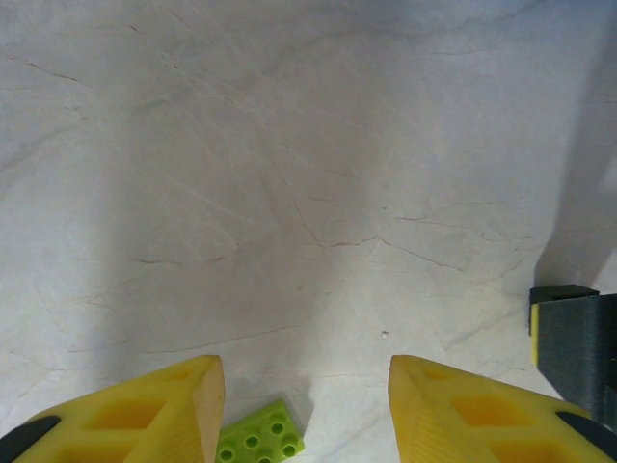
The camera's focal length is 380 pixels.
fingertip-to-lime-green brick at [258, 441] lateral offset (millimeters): left: 26
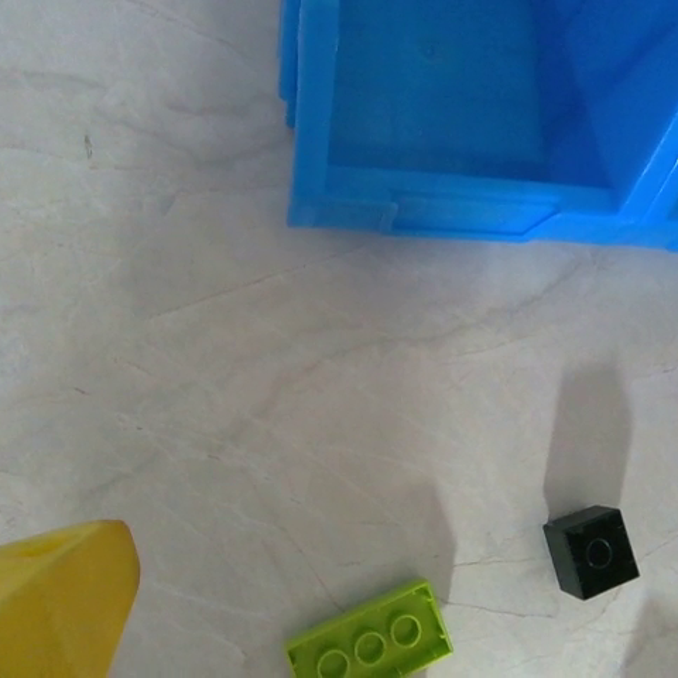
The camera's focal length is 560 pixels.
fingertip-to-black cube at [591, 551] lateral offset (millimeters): right: 81
